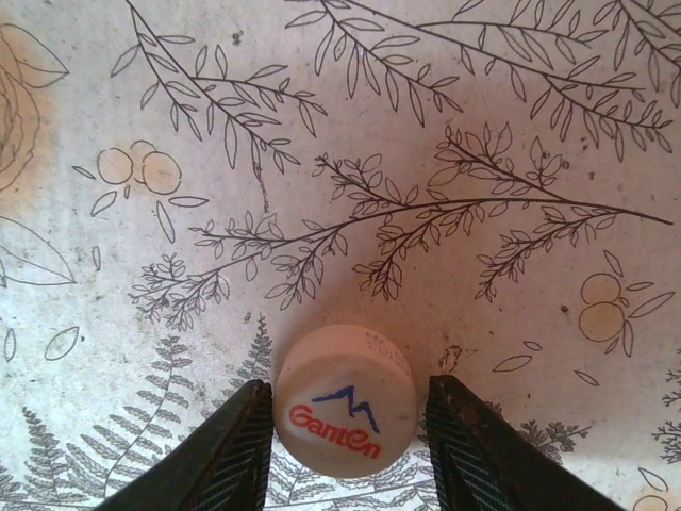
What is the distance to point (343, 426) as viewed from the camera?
0.088m

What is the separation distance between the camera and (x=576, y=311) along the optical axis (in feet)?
0.307

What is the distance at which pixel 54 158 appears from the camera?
9.1cm

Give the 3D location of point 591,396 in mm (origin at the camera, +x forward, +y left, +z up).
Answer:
(98, -59, -33)

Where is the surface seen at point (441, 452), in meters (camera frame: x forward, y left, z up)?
(0.084, -0.020, -0.039)

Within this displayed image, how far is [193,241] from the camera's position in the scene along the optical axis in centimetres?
9.4

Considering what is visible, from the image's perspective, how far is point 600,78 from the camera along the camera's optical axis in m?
0.083

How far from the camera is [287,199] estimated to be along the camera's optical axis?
0.298 ft

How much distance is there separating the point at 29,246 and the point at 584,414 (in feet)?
0.451

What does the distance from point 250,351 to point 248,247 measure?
0.025 meters

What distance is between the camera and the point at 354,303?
9.5 centimetres

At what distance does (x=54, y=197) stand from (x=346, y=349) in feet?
0.243

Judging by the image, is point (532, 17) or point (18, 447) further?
point (18, 447)

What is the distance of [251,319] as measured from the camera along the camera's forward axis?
9.7cm

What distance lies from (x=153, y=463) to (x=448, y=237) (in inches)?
3.69

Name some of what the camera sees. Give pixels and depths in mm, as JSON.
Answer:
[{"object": "round white plastic cap", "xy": [344, 402], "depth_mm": 86}]

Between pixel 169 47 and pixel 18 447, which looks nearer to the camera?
pixel 169 47
